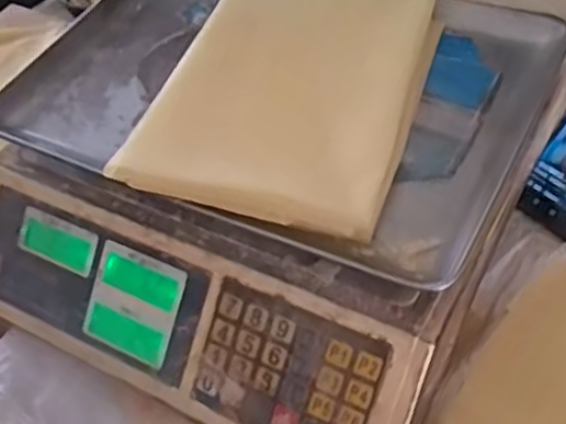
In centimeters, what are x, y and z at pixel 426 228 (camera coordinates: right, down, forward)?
(7.8, 0.9, 38.7)

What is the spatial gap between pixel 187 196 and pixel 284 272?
7.0 centimetres

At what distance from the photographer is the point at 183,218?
442 mm

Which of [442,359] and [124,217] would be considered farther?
[124,217]

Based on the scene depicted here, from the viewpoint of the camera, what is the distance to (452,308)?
0.379 meters

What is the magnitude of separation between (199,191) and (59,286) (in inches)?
5.54

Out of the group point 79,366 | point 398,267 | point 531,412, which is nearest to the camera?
point 398,267

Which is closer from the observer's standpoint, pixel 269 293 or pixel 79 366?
pixel 269 293

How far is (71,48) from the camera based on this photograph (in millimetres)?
524

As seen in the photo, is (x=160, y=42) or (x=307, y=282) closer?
(x=307, y=282)

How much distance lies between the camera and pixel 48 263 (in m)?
0.479

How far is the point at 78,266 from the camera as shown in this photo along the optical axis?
0.467m

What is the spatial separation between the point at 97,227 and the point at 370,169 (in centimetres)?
18.5

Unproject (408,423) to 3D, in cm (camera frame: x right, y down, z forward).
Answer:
(6.6, 11.1, 37.1)

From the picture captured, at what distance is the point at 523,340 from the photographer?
44.6 cm

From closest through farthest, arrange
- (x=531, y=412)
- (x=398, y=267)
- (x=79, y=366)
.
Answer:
(x=398, y=267)
(x=531, y=412)
(x=79, y=366)

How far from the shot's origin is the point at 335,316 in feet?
1.262

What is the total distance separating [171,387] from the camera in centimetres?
43.0

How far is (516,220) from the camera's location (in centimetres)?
50.6

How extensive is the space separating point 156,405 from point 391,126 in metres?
0.228

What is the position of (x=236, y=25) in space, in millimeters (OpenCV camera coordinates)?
(-32, -126, 487)

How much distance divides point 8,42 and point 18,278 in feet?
1.132

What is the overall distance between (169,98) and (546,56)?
0.236 meters
